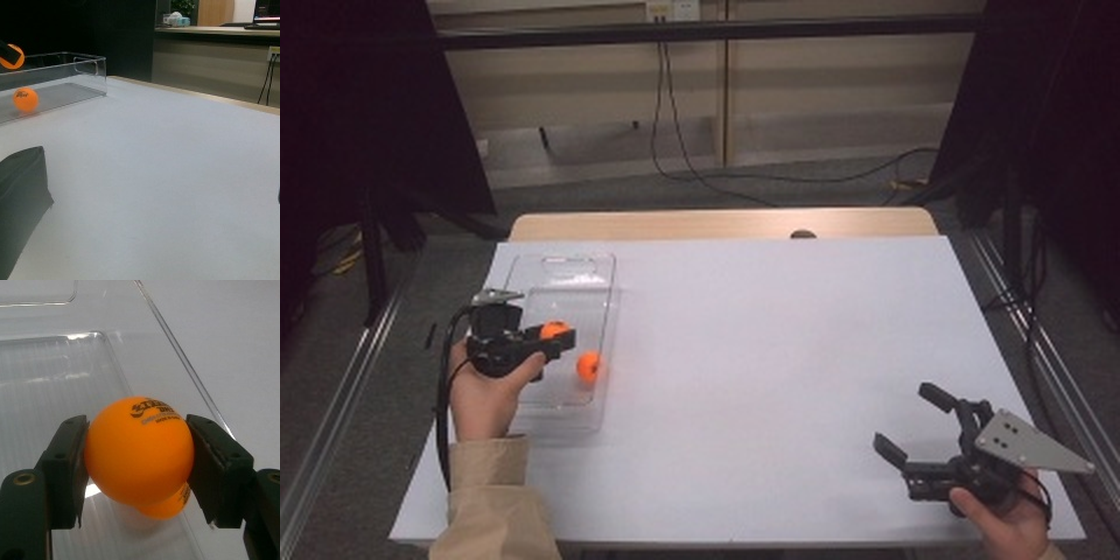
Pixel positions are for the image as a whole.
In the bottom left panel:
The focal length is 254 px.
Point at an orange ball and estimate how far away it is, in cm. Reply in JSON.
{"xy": [139, 455], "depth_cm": 7.2}
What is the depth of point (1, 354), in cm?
22.1
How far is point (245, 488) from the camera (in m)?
0.070
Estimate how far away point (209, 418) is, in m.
0.234
